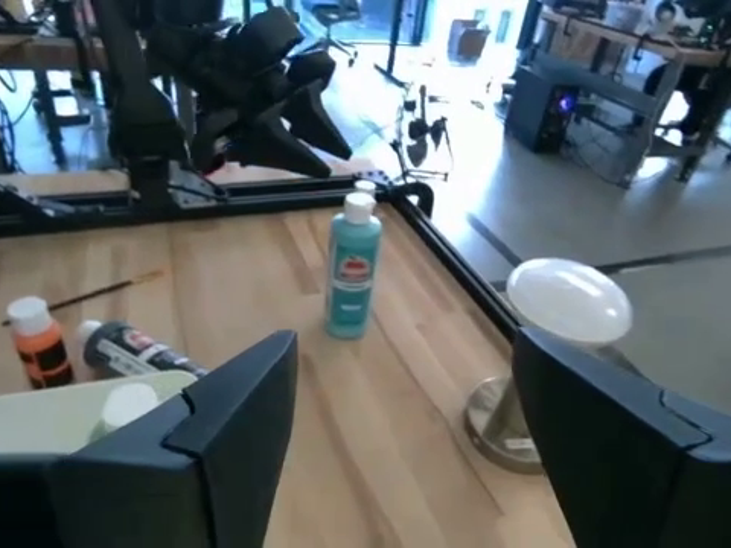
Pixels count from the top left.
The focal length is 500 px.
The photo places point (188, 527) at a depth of 2 inches.
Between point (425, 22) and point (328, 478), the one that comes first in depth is point (328, 478).
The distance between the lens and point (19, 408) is 14 inches.
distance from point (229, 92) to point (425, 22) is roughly 204 inches
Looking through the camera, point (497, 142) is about 144 inches away.
